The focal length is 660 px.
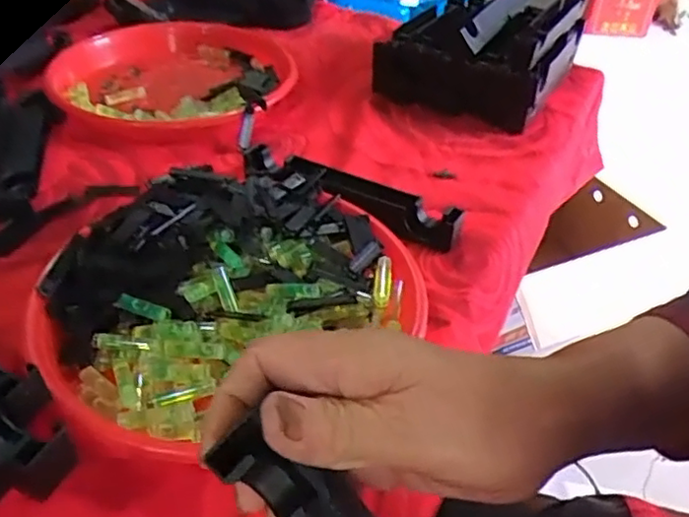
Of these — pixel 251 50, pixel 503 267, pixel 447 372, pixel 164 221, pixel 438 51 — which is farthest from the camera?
pixel 251 50

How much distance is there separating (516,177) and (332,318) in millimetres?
273

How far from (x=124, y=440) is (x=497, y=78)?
0.510 meters

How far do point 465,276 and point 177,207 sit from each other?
0.220m

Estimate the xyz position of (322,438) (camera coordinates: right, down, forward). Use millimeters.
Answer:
(-8, 64, 235)

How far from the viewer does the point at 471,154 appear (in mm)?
648

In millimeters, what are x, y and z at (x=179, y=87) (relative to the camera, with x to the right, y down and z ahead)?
(-182, -190, 734)

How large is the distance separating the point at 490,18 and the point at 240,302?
46.8 cm

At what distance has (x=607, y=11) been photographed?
8.378 ft

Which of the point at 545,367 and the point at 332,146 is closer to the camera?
the point at 545,367

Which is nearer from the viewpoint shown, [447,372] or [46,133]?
[447,372]

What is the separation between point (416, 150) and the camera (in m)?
0.647

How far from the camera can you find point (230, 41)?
0.780m

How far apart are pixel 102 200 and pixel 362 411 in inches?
15.35

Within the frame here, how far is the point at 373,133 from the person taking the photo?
0.654m

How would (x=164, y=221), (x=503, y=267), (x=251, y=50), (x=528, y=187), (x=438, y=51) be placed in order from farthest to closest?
(x=251, y=50) → (x=438, y=51) → (x=528, y=187) → (x=503, y=267) → (x=164, y=221)

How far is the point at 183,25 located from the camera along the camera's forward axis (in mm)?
771

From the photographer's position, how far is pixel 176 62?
0.755 meters

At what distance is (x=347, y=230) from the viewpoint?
0.486 metres

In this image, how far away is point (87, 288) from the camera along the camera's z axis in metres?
0.440

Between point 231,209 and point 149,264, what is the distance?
0.242 ft

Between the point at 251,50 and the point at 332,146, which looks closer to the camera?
the point at 332,146

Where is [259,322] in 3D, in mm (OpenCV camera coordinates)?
(-54, 41, 420)
